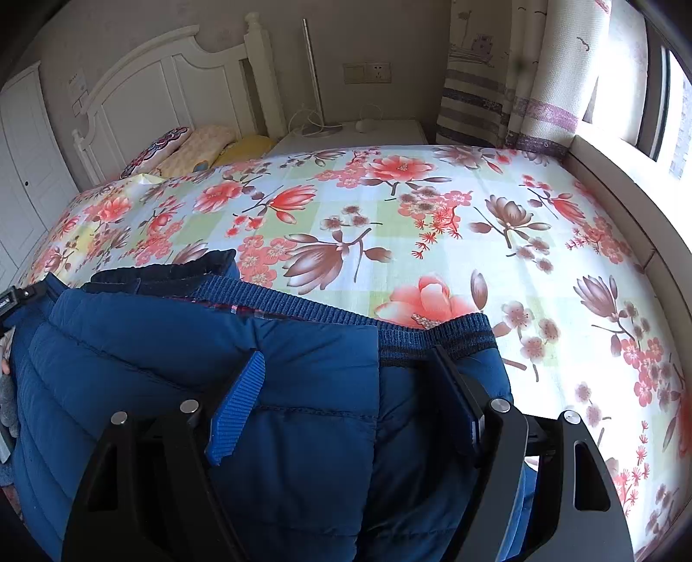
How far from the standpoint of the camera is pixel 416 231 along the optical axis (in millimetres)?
219

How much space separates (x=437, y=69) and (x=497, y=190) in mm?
833

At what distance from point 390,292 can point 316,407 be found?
10.2 cm

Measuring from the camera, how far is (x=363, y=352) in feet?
0.388

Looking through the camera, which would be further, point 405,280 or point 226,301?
point 405,280

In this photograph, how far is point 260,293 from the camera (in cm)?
14.7

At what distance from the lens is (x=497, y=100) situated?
0.475m

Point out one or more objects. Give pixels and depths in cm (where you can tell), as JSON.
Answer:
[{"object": "floral bedsheet", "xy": [432, 225], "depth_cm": 22.1}, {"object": "blue quilted puffer jacket", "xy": [225, 371]}]

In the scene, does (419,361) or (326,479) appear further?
(419,361)

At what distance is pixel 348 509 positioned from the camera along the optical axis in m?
0.071

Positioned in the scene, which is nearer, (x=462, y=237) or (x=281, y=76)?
(x=462, y=237)

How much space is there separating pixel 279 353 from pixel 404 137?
0.824m

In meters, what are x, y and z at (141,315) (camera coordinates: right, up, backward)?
(-0.119, -0.017, -0.120)

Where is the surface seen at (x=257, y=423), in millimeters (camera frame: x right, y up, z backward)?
(-37, -57, -96)

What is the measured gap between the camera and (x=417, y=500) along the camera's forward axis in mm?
73

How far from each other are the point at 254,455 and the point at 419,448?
6.6 cm

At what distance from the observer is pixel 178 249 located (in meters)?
0.249

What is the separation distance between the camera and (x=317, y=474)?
0.081m
